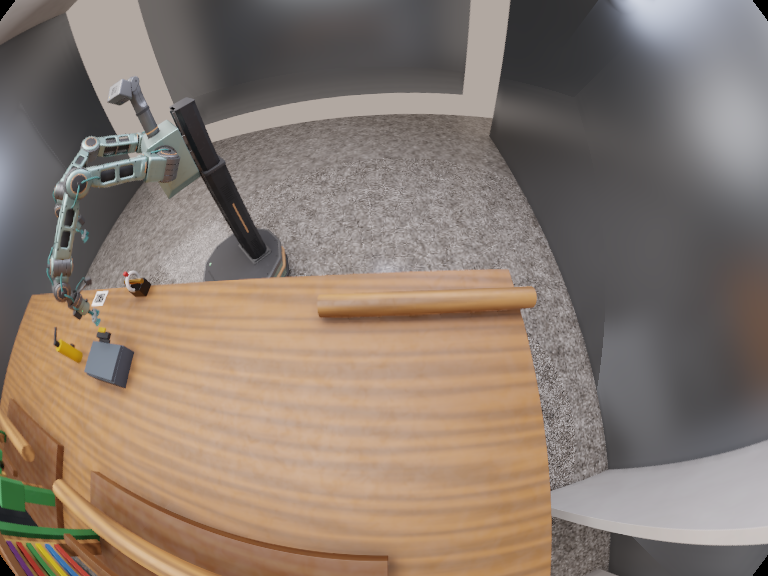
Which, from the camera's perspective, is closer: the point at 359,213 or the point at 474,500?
the point at 474,500

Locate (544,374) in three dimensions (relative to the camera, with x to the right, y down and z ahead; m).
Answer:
(0.917, 0.494, 1.380)

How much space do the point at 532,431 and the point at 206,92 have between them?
18.150 ft

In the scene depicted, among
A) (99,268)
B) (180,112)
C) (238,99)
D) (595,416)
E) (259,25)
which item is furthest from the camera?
(238,99)

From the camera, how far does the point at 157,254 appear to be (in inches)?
80.11

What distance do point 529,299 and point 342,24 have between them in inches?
167.63

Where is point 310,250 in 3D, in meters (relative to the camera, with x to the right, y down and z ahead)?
(-0.517, -0.264, 1.928)

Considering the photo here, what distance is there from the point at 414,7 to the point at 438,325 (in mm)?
4250

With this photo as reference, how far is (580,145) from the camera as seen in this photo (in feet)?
4.267

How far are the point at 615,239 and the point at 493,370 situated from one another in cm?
117.6

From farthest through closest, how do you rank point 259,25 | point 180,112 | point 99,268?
point 259,25 → point 99,268 → point 180,112

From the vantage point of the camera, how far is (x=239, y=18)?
2293 millimetres

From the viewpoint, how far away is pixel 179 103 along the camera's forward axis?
0.791m

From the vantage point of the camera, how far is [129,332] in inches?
29.52

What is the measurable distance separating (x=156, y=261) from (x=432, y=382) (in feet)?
8.582

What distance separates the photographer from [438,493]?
1.678 ft

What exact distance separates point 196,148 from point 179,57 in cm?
422.7

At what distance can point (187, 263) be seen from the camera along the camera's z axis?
1941mm

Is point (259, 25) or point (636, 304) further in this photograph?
point (259, 25)

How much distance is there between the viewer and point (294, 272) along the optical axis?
183.0 centimetres

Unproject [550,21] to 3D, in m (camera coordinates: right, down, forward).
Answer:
(1.183, -1.893, 1.095)

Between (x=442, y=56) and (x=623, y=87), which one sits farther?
(x=442, y=56)

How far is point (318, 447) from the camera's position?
58.0cm
